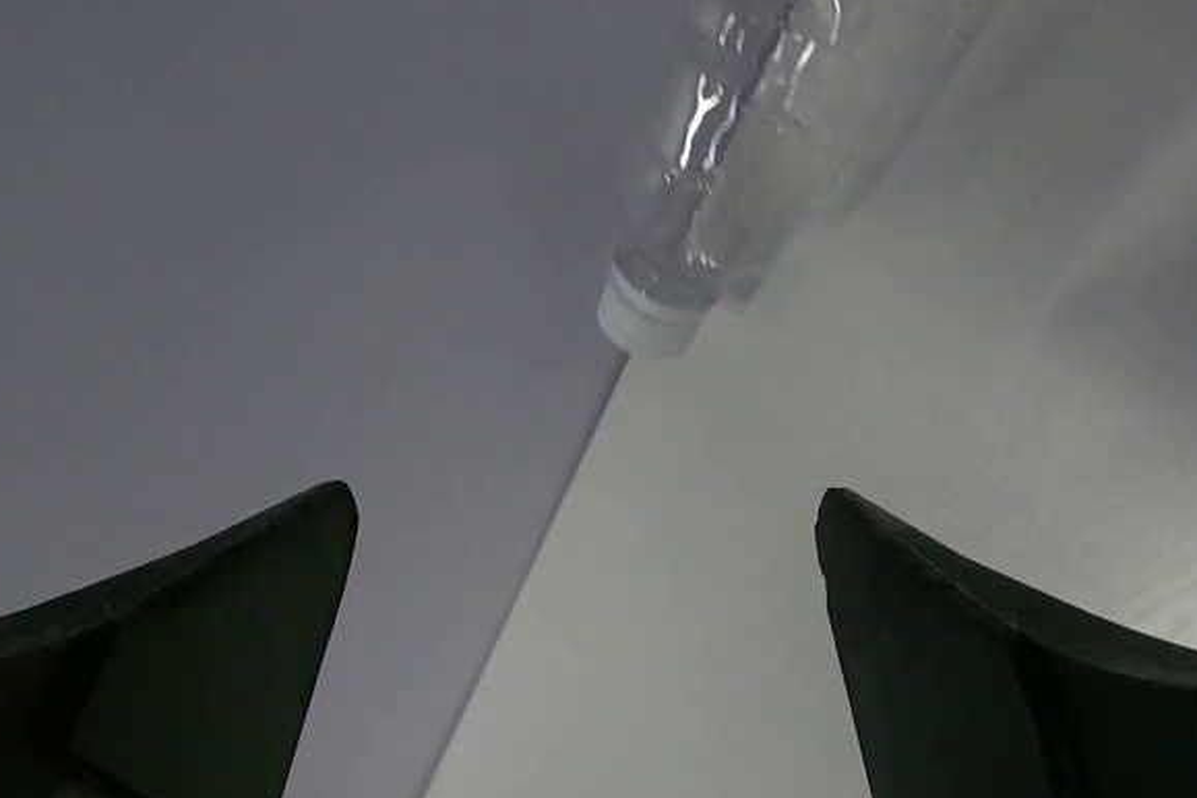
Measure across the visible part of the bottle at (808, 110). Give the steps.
Actual span ≈ 5.5 cm
Edges: (705, 41), (888, 165)
Span in pixels = √((888 - 705)² + (165 - 41)²) = 221 px
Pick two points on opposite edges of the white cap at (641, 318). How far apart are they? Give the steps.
Actual span ≈ 2.8 cm
Edges: (600, 299), (690, 341)
Span in pixels = √((690 - 600)² + (341 - 299)²) = 99 px
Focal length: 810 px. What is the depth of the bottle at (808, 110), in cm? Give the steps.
Distance = focal length × actual span / span in pixels = 810 × 5.5 / 221 = 20.2 cm
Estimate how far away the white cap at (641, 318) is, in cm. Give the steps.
Distance = focal length × actual span / span in pixels = 810 × 2.8 / 99 = 22.9 cm
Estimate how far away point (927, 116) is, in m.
0.19
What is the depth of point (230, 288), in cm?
18.0
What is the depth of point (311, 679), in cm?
13.2
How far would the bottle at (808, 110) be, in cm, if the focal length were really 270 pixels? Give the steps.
Distance = focal length × actual span / span in pixels = 270 × 5.5 / 221 = 6.7 cm
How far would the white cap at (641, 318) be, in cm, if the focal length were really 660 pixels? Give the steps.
Distance = focal length × actual span / span in pixels = 660 × 2.8 / 99 = 18.7 cm
